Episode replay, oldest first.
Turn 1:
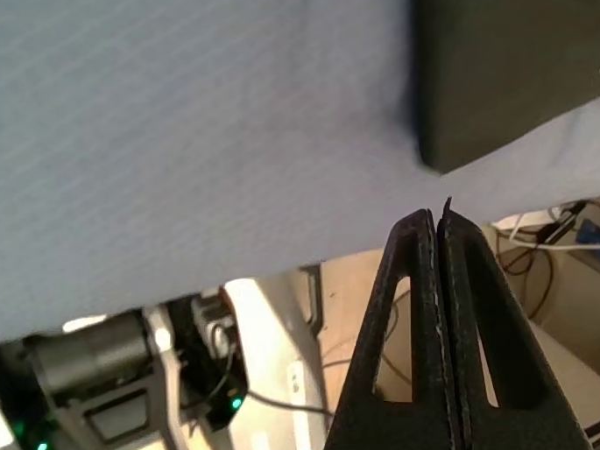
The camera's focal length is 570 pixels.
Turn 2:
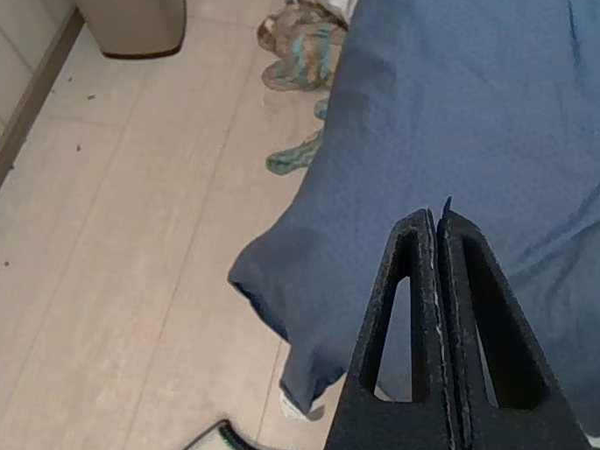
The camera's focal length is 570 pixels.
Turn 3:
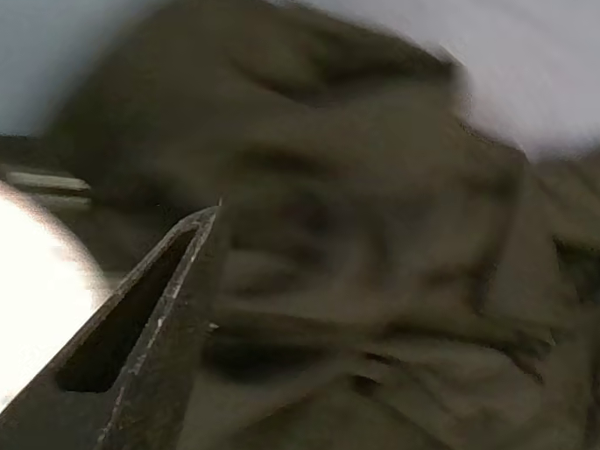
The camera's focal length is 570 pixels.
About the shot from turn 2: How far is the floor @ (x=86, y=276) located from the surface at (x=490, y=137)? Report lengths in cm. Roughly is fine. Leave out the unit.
89
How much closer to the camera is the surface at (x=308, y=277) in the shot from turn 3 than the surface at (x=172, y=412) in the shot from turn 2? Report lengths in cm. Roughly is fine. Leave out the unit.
75
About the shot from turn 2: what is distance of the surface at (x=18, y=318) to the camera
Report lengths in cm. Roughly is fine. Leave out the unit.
109
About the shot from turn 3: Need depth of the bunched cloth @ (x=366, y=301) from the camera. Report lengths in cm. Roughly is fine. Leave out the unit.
25
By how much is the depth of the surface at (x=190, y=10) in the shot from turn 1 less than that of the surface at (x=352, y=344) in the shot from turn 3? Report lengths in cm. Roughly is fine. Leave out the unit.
4
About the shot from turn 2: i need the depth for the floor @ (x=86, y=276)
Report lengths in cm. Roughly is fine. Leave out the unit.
111
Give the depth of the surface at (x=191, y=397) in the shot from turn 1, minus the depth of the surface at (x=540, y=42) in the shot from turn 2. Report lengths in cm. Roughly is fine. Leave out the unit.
37
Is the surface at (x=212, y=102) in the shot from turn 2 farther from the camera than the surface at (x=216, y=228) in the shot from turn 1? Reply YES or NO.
YES
